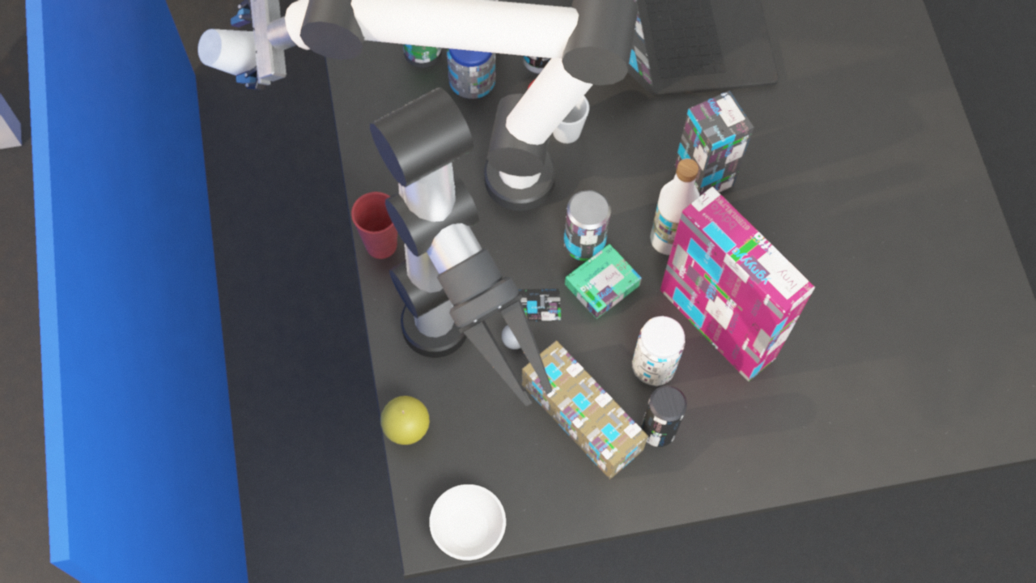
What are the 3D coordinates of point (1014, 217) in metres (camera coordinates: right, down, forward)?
(1.119, -0.167, 2.913)

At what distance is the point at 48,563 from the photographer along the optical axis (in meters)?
2.582

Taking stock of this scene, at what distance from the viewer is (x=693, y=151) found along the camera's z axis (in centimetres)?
200.7

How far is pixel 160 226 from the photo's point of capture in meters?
2.272

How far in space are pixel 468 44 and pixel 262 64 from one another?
32.1 cm

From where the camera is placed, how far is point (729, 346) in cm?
194.7

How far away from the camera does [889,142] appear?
84.37 inches

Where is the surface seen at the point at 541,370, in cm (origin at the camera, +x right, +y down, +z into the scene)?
(2.8, 9.6, 157.1)

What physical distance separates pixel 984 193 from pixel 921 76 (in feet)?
0.771

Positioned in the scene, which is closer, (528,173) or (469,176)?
(528,173)

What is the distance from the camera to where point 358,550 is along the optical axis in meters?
2.599

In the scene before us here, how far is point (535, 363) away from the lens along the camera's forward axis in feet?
5.152

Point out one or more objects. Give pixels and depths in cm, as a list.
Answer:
- bowl (467,522): 187.8 cm
- jar (658,351): 185.3 cm

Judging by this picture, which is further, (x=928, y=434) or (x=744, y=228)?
(x=928, y=434)

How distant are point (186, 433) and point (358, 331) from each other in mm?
654

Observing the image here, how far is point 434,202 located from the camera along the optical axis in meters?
1.494

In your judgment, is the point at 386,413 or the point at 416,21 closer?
the point at 416,21

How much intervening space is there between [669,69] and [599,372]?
1.818ft
